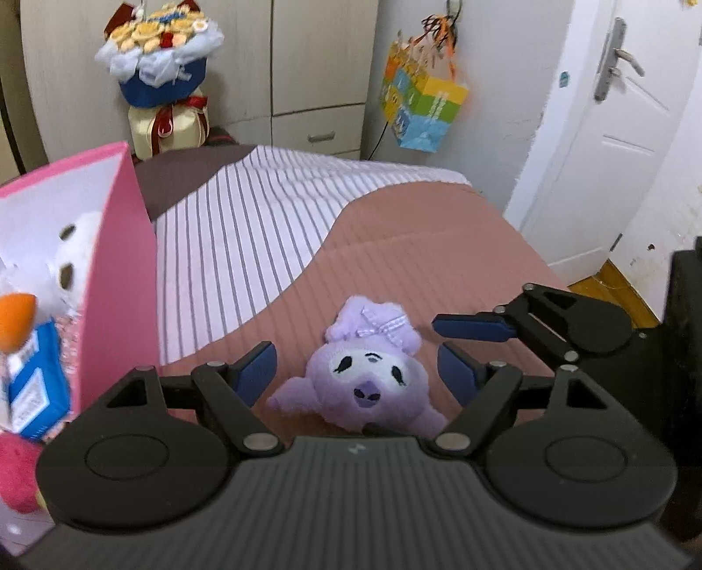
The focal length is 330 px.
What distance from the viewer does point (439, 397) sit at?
8.40 inches

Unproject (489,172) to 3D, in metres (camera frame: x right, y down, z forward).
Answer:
(0.315, -0.227, 0.693)

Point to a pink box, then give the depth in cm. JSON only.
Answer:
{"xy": [118, 281], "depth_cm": 15.6}

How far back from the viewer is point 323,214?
1.112 ft

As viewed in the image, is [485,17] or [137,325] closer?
[137,325]

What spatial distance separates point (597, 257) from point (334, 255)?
1414mm

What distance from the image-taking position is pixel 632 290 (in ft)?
3.79

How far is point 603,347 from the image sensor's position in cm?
13.2

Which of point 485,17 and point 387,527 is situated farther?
point 485,17

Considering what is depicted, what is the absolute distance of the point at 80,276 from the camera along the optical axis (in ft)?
0.59

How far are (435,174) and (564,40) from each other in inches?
15.75

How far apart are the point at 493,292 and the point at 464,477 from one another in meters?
0.27

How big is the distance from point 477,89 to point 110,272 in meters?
0.78

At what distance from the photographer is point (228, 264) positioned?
0.28m

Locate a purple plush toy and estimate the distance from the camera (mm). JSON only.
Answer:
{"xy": [364, 382], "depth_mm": 182}

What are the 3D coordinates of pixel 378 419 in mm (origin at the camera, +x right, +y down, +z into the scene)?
(14, 85, 173)

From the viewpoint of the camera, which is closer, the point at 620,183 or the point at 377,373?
the point at 377,373

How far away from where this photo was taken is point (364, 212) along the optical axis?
352 mm

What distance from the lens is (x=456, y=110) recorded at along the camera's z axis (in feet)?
2.20

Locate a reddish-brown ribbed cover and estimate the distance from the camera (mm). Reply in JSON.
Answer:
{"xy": [430, 263], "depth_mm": 311}
